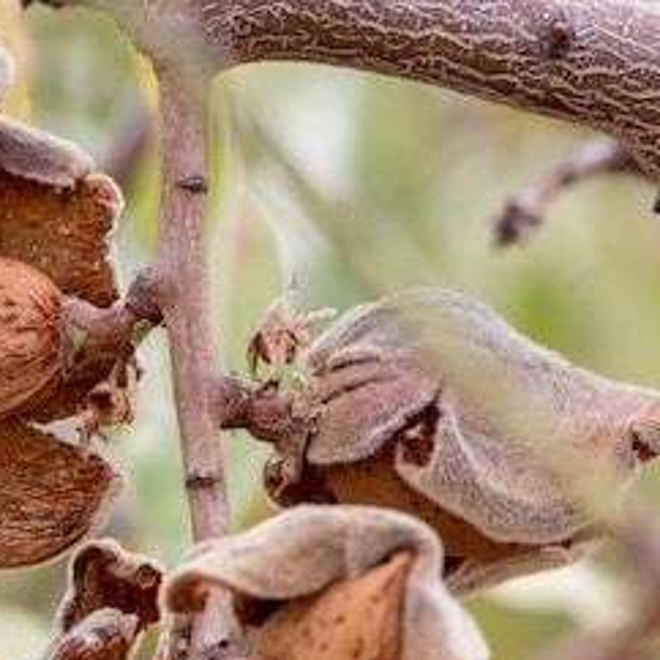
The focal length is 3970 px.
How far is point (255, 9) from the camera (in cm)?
47.9
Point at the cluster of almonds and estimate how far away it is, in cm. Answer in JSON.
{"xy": [306, 590], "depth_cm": 43.6}
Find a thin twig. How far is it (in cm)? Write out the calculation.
Position in the image: (192, 309)
Endpoints: (175, 58), (214, 642)
Size in pixels = √((214 − 175)² + (642 − 58)²) = 585 px
Physical size ≈ 6.7 cm
Distance = focal length × physical size ÷ size in pixels = 3970 × 6.7 ÷ 585 = 45.5 cm
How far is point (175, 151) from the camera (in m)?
0.47
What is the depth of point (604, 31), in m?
0.48
